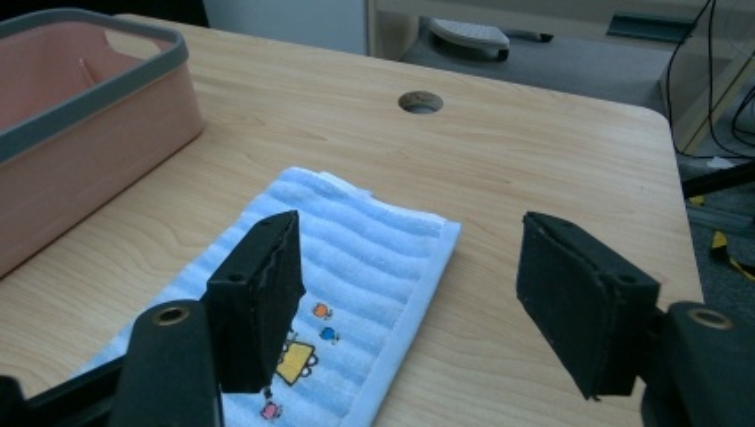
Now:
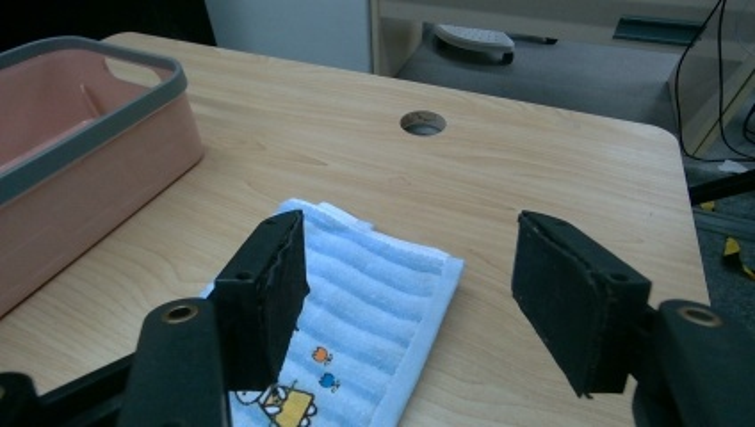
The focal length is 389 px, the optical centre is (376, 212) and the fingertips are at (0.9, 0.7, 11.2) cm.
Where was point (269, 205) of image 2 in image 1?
[269, 176]
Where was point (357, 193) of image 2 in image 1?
[355, 164]
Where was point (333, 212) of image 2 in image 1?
[333, 179]
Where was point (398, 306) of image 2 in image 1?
[397, 267]
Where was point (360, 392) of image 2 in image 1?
[360, 344]
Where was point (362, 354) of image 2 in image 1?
[361, 310]
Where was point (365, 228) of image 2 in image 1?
[365, 195]
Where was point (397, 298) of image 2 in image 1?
[396, 259]
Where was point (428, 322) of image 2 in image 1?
[426, 280]
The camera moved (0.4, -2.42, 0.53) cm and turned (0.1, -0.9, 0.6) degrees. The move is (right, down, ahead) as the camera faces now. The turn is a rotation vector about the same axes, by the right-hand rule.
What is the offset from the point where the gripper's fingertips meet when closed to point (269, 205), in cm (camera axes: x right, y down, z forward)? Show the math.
In image 1: (269, 176)
Lens distortion: small
Corrected for the turn = (269, 176) rotated by (-0.1, 0.9, -0.6) degrees = (275, 178)
Disparity in y = 178 − 205 = -27 px
Pixels from centre = 178 − 212 = -34 px
Depth = (focal length × move down − pixels from centre × move ahead) ÷ disparity = (389 × (-2.42) − (-34) × 0.53) ÷ (-27) = (-941.38 − (-18.02)) ÷ (-27) = -923.36 ÷ (-27) = 34.2 cm
Right of the camera = (x − centre x) × depth ÷ focal length = (269 − 376) × 34.2 ÷ 389 = -9.4 cm
Down from the camera = (y − centre y) × depth ÷ focal length = (205 − 212) × 34.2 ÷ 389 = -0.6 cm
Offset = (right, down, depth) − fingertips = (-9.4, -0.6, 34.2) − (0.9, 0.7, 11.2) = (-10.3, -1.3, 23.0) cm
If I closed now, would that point be between the fingertips? no
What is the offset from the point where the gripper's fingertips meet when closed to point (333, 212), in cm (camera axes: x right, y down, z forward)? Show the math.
In image 1: (333, 179)
Lens distortion: small
Corrected for the turn = (333, 179) rotated by (-0.1, 0.9, -0.6) degrees = (339, 180)
Disparity in y = 180 − 212 = -32 px
Pixels from centre = 180 − 212 = -32 px
Depth = (focal length × move down − pixels from centre × move ahead) ÷ disparity = (389 × (-2.42) − (-32) × 0.53) ÷ (-32) = (-941.38 − (-16.96)) ÷ (-32) = -924.42 ÷ (-32) = 28.9 cm
Right of the camera = (x − centre x) × depth ÷ focal length = (333 − 376) × 28.9 ÷ 389 = -3.2 cm
Down from the camera = (y − centre y) × depth ÷ focal length = (212 − 212) × 28.9 ÷ 389 = 0.0 cm
Offset = (right, down, depth) − fingertips = (-3.2, 0.0, 28.9) − (0.9, 0.7, 11.2) = (-4.1, -0.7, 17.7) cm
If I closed now, would that point be between the fingertips? no
